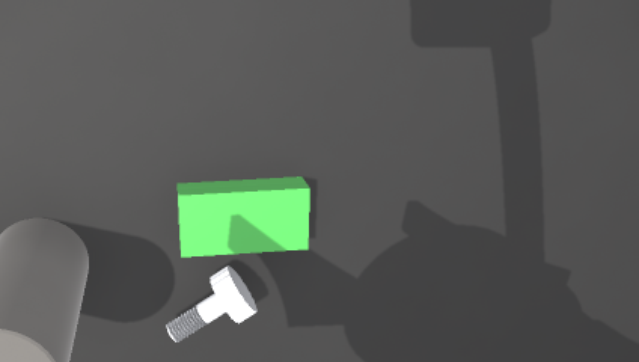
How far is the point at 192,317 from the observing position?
0.26 metres

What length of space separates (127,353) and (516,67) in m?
0.22

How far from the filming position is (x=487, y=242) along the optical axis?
1.001 ft

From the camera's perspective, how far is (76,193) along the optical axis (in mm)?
243

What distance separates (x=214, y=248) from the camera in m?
0.25

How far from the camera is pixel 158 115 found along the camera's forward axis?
24.1cm

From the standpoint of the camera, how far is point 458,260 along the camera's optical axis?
0.30m

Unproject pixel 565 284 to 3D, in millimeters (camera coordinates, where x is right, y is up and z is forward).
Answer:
(118, -50, 326)

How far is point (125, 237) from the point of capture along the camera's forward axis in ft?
0.84

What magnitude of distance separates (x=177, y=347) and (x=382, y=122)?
0.469 feet

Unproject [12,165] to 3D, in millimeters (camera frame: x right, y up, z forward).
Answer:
(-129, 6, 231)

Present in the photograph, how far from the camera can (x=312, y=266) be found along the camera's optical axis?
0.936 ft

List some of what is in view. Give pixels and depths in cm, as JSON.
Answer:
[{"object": "block", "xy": [243, 216], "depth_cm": 25.1}, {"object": "bolt", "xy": [223, 300], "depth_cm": 25.4}, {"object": "cylinder", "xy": [9, 332], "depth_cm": 16.8}]
